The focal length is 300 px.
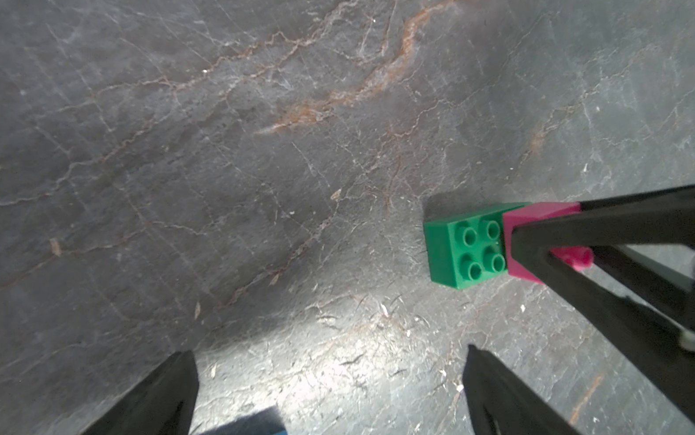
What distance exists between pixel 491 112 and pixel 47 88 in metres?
0.220

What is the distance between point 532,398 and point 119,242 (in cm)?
13.9

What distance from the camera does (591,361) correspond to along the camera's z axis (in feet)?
0.758

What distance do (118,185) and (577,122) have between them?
289 mm

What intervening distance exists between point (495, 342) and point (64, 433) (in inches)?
8.27

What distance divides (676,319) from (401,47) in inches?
6.39

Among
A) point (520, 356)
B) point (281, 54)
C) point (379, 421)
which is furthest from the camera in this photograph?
point (520, 356)

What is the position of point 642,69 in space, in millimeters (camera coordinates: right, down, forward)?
(252, -120, 270)

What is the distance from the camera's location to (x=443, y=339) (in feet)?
0.568

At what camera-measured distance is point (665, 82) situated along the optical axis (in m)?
0.286

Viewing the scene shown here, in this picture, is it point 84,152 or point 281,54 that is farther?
point 281,54

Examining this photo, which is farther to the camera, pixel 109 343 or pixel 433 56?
pixel 433 56

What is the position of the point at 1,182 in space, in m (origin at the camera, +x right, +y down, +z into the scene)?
(-0.119, -0.011, 0.092)

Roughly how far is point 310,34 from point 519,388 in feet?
0.493

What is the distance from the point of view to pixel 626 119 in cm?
25.7

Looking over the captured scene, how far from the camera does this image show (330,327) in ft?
0.472

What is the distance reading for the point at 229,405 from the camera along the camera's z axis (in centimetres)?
12.4

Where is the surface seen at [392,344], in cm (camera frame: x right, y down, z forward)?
(2.3, 6.1, 15.9)

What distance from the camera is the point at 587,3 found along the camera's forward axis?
237mm

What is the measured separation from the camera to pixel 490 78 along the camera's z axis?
0.191 m

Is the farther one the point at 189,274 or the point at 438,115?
the point at 438,115

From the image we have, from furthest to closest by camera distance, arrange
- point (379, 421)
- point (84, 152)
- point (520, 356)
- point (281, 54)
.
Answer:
1. point (520, 356)
2. point (379, 421)
3. point (281, 54)
4. point (84, 152)

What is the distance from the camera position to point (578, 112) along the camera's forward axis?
229mm
